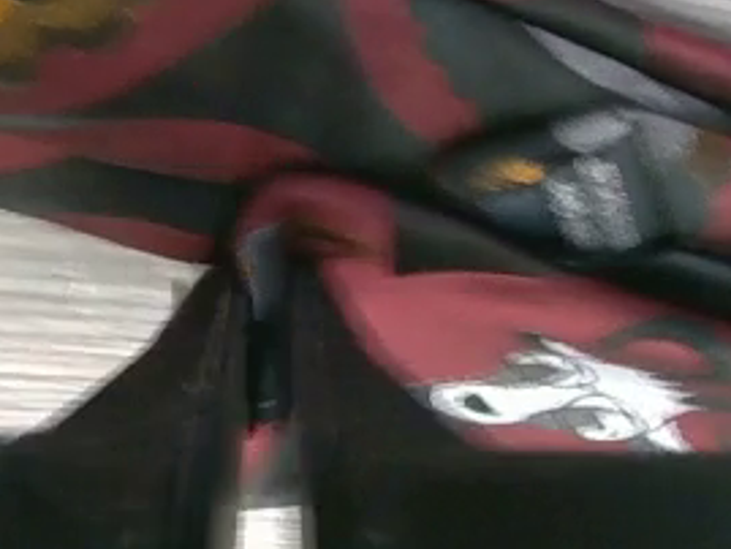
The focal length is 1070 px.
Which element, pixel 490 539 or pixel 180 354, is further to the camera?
pixel 180 354

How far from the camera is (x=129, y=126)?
0.393ft

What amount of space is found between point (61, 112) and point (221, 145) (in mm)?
20

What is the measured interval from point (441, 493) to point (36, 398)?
0.14 meters

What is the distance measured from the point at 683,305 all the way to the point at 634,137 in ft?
0.10

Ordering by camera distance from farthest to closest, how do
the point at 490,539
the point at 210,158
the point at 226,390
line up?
the point at 210,158 > the point at 226,390 > the point at 490,539

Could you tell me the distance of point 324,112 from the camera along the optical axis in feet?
0.41

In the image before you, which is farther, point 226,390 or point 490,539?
point 226,390

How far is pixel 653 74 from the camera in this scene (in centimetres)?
13.2

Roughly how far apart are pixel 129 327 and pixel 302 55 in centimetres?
5.7

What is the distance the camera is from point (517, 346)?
14.9 cm

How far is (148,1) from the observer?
0.11m

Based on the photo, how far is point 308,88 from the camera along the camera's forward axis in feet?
0.40

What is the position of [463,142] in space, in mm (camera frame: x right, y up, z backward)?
(12, 16, -132)

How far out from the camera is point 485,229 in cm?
14.1

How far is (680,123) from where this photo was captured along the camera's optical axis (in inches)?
5.31

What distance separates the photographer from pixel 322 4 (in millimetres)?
113

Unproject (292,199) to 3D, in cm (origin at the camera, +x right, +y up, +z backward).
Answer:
(-0.9, 0.9, -13.1)

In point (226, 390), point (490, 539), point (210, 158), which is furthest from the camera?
point (210, 158)

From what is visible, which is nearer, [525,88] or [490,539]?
[490,539]

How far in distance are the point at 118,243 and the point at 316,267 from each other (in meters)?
0.03

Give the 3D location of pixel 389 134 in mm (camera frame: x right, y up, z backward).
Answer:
(3, 17, -129)
